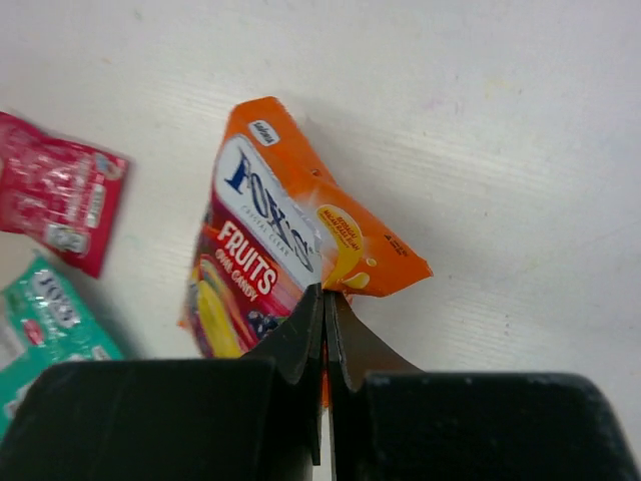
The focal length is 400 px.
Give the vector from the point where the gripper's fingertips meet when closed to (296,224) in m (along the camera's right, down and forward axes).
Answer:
(-0.011, -0.026, 0.004)

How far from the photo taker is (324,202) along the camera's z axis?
0.149m

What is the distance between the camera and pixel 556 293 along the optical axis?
0.746 feet

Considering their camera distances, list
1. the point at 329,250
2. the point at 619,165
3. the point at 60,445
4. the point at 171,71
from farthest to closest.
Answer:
1. the point at 171,71
2. the point at 619,165
3. the point at 329,250
4. the point at 60,445

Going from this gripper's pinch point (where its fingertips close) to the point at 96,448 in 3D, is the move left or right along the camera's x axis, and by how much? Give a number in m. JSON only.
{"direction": "left", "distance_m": 0.016}

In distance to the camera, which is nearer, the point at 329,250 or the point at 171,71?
the point at 329,250

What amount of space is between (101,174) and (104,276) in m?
0.072

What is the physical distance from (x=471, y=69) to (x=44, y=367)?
0.339m

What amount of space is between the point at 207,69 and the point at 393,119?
0.122 m

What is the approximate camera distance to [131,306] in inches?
11.06

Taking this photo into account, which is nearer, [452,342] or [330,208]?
[330,208]

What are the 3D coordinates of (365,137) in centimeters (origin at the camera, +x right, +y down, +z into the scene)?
(2.2, -6.5, 23.6)

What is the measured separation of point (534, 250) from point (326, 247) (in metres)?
0.147

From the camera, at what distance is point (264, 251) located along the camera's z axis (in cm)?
16.7

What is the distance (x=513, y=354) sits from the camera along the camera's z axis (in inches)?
9.31

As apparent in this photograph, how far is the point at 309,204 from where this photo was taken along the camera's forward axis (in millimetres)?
151

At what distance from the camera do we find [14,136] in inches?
10.58

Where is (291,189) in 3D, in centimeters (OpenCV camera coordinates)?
(-1.4, -2.2, 15.6)

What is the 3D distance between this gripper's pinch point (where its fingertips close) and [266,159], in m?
0.062

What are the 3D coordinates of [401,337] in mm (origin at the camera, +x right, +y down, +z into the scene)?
(46, 57, 248)

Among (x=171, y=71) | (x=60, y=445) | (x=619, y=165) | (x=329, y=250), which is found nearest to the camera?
(x=60, y=445)

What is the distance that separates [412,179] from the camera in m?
0.234

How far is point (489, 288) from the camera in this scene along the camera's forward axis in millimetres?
234

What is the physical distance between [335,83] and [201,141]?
0.093 metres

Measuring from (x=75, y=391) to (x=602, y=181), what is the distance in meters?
0.256

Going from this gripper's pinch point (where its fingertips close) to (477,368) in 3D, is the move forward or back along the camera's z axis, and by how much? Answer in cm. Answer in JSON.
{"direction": "back", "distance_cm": 11.6}

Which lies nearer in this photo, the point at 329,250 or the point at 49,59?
the point at 329,250
